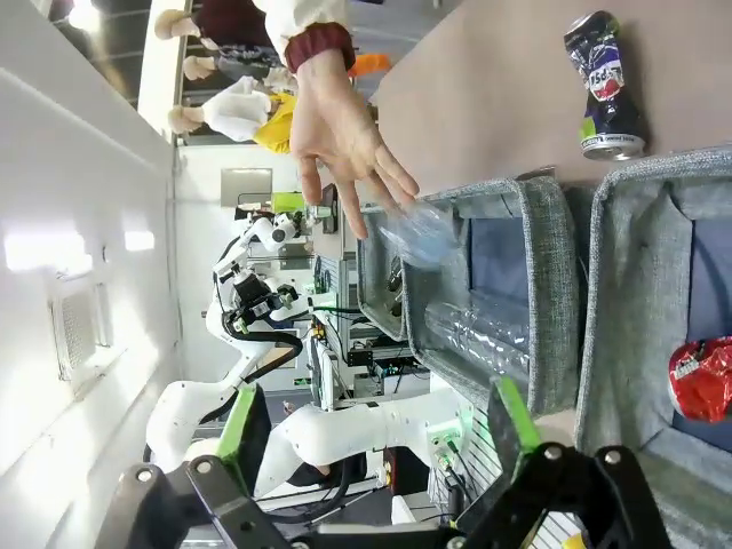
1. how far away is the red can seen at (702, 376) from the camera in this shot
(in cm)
19.5 centimetres
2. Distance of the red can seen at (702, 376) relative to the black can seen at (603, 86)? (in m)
0.230 metres
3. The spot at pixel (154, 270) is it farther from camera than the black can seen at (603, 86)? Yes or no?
Yes
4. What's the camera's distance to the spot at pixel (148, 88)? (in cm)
457.6 centimetres
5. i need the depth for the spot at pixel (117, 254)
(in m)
3.247 metres
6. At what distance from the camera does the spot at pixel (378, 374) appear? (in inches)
89.2 inches
